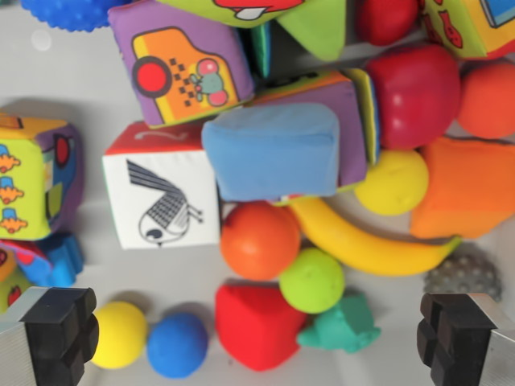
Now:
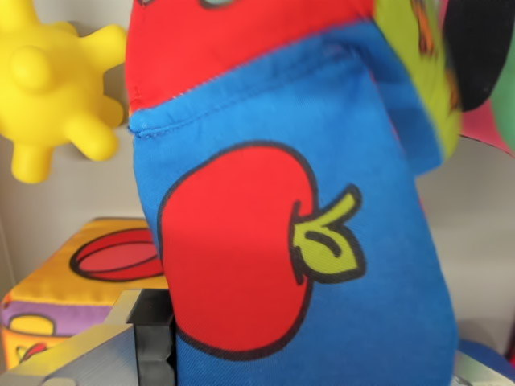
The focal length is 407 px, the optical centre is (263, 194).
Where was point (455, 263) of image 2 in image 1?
[175, 274]
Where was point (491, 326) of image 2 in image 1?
[203, 304]
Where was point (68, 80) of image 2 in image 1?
out of view
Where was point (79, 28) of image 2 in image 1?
out of view
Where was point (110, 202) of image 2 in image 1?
out of view
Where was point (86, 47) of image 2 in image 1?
out of view
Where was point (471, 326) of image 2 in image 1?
[192, 305]
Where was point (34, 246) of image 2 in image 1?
out of view
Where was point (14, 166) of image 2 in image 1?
out of view
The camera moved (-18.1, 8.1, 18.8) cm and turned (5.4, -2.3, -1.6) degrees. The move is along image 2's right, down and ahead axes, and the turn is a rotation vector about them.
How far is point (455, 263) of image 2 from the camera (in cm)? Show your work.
Same point in image 1: (175, 274)
Lens distortion: small
With the camera's turn undone = (175, 274) rotated by (-5.4, 2.3, 1.6) degrees = (187, 312)
Parallax in x = 187 - 455 = -268 px
Pixels from centre = 187 - 263 = -76 px
Depth = (focal length * move right - pixels from centre * move ahead) / parallax = (407 * (-18.1) - (-76) * 18.8) / (-268) = (-7366.7 - (-1428.8)) / (-268) = -5937.9 / (-268) = 22.2 cm
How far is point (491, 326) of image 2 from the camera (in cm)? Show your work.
Same point in image 1: (203, 304)
Lens distortion: small
With the camera's turn undone = (203, 304) rotated by (-5.4, 2.3, 1.6) degrees = (214, 344)
Parallax in x = 214 - 491 = -277 px
Pixels from centre = 214 - 263 = -49 px
Depth = (focal length * move right - pixels from centre * move ahead) / parallax = (407 * (-18.1) - (-49) * 18.8) / (-277) = (-7366.7 - (-921.2)) / (-277) = -6445.5 / (-277) = 23.3 cm
